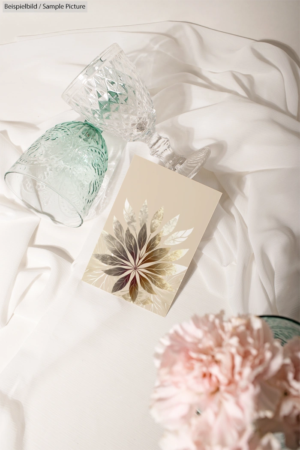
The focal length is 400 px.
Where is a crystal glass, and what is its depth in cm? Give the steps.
Location: (125, 107)
Endpoints: (83, 69), (194, 173)
Span in the image = √((194 − 83)² + (173 − 69)²) = 152 px
Real span ≈ 14.9 cm
Depth = focal length × real span ÷ span in the image = 400 × 14.9 ÷ 152 = 39.2 cm
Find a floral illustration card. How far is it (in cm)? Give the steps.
Location: (151, 236)
Endpoints: (123, 298), (178, 174)
Span in the image = √((178 − 123)² + (298 − 174)²) = 136 px
Real span ≈ 14.5 cm
Depth = focal length × real span ÷ span in the image = 400 × 14.5 ÷ 136 = 42.6 cm
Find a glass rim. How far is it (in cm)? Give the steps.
Location: (49, 187)
Endpoints: (6, 172), (81, 224)
Span in the image = √((81 − 6)² + (224 − 172)²) = 91 px
Real span ≈ 9.4 cm
Depth = focal length × real span ÷ span in the image = 400 × 9.4 ÷ 91 = 41.3 cm
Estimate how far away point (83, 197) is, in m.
0.415
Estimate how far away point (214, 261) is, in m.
0.443
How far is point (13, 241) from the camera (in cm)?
46.3
